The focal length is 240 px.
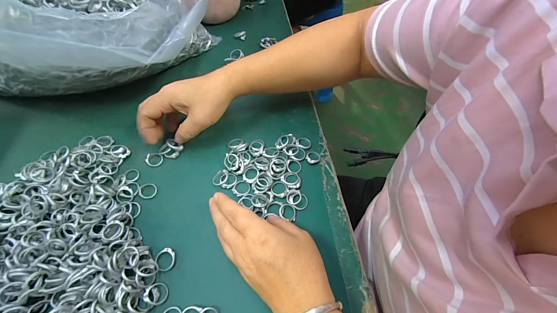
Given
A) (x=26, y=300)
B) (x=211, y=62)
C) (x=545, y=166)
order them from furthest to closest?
(x=211, y=62), (x=26, y=300), (x=545, y=166)

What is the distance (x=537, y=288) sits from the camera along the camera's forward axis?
0.140m

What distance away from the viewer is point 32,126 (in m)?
0.349

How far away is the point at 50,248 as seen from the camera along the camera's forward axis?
249 mm

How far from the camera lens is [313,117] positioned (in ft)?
1.219

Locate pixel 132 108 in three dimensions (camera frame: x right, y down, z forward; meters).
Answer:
(-0.222, -0.074, 0.366)

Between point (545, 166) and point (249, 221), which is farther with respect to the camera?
point (249, 221)

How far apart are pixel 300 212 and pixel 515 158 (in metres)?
0.198

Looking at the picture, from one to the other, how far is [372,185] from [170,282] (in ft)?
1.107

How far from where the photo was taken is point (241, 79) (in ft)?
0.960

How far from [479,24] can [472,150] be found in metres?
0.095

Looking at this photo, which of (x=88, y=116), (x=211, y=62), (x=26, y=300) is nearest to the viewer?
(x=26, y=300)

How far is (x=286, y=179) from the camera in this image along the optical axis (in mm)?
314

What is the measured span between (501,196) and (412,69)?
151 millimetres

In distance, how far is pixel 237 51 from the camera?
17.50 inches

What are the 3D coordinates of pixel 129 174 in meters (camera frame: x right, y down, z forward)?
(-0.190, 0.023, 0.307)

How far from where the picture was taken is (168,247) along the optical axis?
26.2 centimetres

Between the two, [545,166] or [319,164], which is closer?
[545,166]

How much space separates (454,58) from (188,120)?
276 mm

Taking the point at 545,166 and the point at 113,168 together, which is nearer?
the point at 545,166

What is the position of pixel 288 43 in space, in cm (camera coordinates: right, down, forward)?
(1.3, -14.5, 30.8)

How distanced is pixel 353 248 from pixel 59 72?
16.01 inches

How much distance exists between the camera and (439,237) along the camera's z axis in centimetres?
21.2
